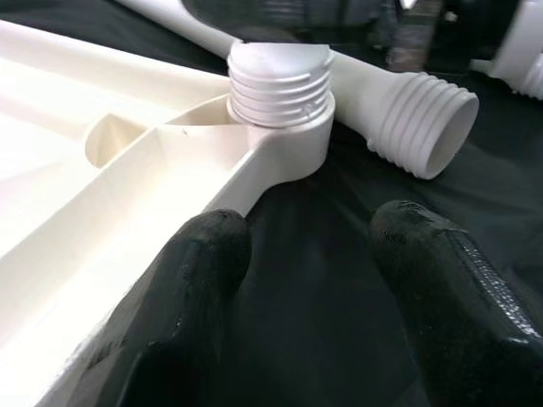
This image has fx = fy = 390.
Please identify which of point (518, 159) and point (468, 241) is nearest the camera. Reply in plain English. Comparing point (518, 159) with point (468, 241), the nearer to the camera is point (468, 241).
I'd like the distance from the camera to point (111, 183). (in m) No need to be exact. Reply in plain English. The camera sees point (111, 183) at a depth of 0.15 m.
please estimate depth for point (127, 62)
(in m) No need to be exact. Reply in plain English. The camera is separated from point (127, 62) by 0.21 m.
Find the depth of point (413, 177). (in m) No need to be exact. Reply in plain English. The distance from the camera to point (413, 177) is 0.19 m.
Determine whether point (525, 169) or point (386, 228) is closer to the camera. Reply in plain English. Of point (525, 169) and point (386, 228), the one in front from the camera's view is point (386, 228).
How far from point (386, 228) is point (525, 169)? (in m) No need to be exact. Reply in plain English. distance from point (525, 169) to point (386, 228) is roughly 0.15 m
